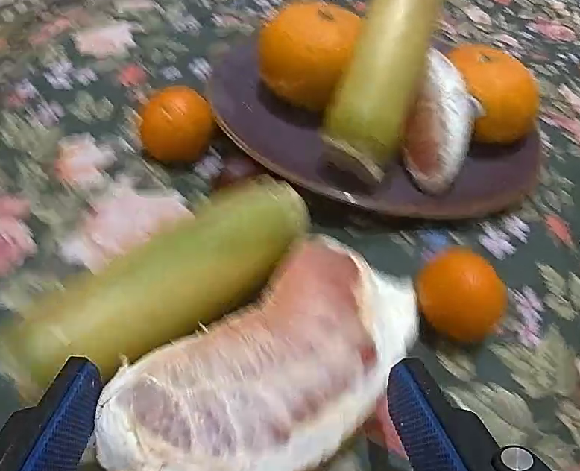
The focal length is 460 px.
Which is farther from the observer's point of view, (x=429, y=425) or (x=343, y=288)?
(x=343, y=288)

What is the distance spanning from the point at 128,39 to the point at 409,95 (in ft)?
0.653

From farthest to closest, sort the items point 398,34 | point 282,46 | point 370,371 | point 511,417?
point 282,46 > point 398,34 > point 511,417 > point 370,371

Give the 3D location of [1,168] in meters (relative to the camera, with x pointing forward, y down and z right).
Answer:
(0.188, -0.033, -0.137)

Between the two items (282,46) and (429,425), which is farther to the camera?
(282,46)

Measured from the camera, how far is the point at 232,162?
204mm

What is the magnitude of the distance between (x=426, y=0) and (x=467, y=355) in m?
0.159

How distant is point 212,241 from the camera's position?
5.73 inches

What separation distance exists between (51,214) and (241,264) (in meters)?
0.096

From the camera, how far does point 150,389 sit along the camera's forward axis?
0.101m

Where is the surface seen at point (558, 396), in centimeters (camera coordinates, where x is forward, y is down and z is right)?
(14.9, 6.1, 10.6)

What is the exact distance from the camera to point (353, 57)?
0.196 metres

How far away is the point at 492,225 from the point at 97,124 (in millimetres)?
206

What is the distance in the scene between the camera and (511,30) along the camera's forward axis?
1.459 ft

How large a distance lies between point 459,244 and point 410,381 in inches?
4.14

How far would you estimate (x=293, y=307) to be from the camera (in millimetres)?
125

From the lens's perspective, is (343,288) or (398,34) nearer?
(343,288)

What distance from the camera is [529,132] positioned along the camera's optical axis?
0.788 ft

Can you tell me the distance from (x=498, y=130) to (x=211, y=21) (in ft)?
0.743

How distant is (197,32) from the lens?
0.303m

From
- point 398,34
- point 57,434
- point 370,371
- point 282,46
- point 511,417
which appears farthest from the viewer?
point 282,46

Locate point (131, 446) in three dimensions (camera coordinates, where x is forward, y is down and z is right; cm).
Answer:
(8.9, 4.6, -3.4)

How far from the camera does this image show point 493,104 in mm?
214
